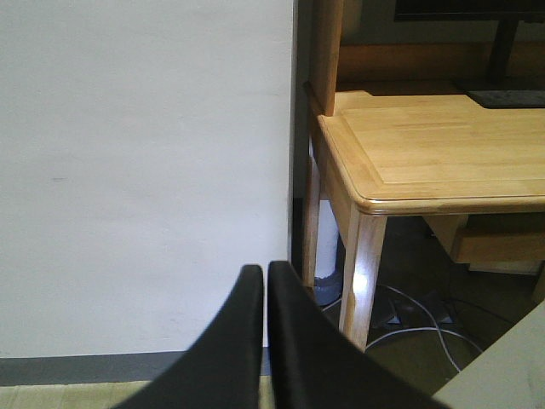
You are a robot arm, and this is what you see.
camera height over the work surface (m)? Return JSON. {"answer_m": 0.295}
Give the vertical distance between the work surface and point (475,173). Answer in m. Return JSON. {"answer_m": 0.000}
